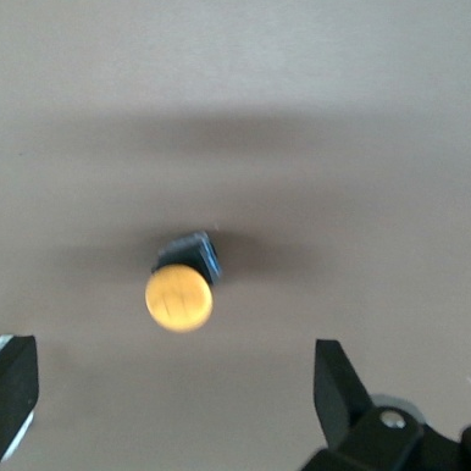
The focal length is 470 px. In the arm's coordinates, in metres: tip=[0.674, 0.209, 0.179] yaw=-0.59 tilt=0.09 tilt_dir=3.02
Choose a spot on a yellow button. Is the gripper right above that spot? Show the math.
Yellow button: at (179, 300)
Going straight down, the gripper lands at: (214, 223)
Offset right in the picture ≈ -0.015 m
Offset up in the picture ≈ -0.027 m
Picture right, in the arm's axes = (cos(yaw), sin(yaw)) = (cos(-0.59), sin(-0.59)) = (0.831, -0.556)
Picture up, in the arm's axes = (-sin(yaw), cos(yaw)) = (0.556, 0.831)
Move = offset right * picture right + offset up * picture up = -0.015 * (0.831, -0.556) + (-0.027) * (0.556, 0.831) = (-0.027, -0.014) m
New position = tip + move = (0.674, 0.209) + (-0.027, -0.014) = (0.647, 0.195) m
Length of the move = sqrt((-0.027)^2 + (-0.014)^2) = 0.030 m
Lined up (within 0.02 m)? 0.030 >= 0.02, so no
